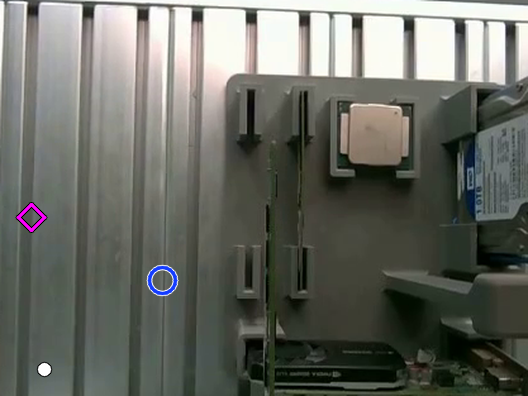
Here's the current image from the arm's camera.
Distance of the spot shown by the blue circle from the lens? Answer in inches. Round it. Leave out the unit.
14

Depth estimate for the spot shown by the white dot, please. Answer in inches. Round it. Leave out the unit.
13

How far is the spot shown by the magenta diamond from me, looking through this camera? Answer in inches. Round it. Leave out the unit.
14

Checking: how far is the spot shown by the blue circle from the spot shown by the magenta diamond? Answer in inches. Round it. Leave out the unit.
4

